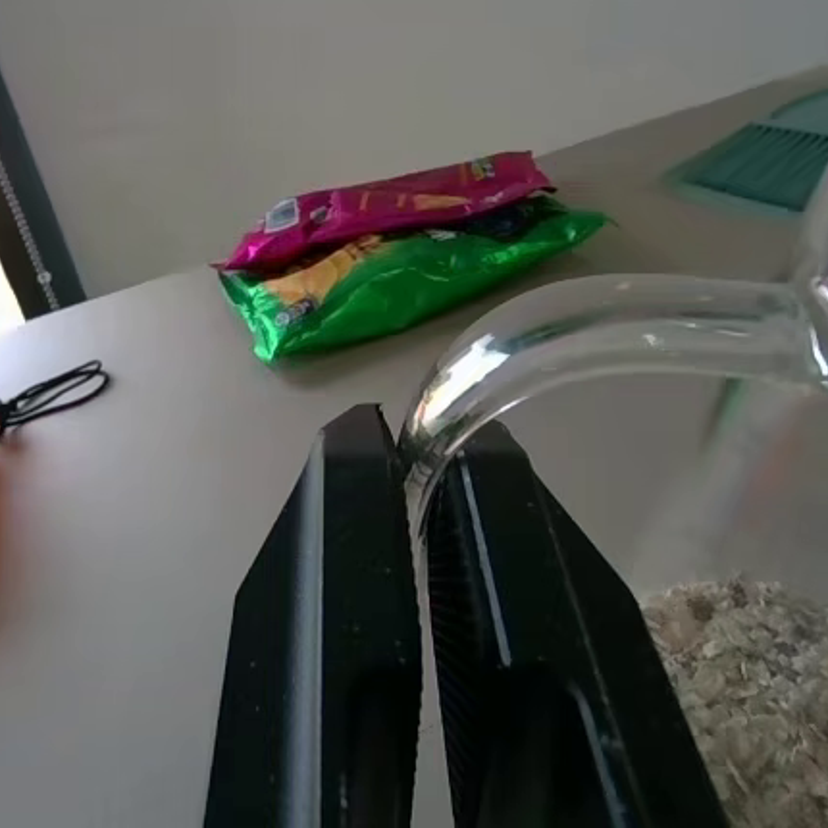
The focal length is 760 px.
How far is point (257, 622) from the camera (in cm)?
6.6
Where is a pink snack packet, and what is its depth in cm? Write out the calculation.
Pixel: (307, 222)
Opposite edges: (237, 245), (534, 165)
Span in pixels = sqrt((534 - 237)**2 + (245 - 165)**2) = 308 px
Real span ~ 19.0 cm
Distance from the camera = focal length * real span / span in pixels = 760 * 19.0 / 308 = 46.9 cm
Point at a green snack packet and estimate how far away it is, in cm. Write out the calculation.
Pixel: (384, 284)
Opposite edges: (242, 319), (599, 229)
Span in pixels = sqrt((599 - 242)**2 + (319 - 229)**2) = 368 px
Real span ~ 19.6 cm
Distance from the camera = focal length * real span / span in pixels = 760 * 19.6 / 368 = 40.5 cm
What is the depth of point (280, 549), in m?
0.071
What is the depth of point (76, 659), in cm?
23.2
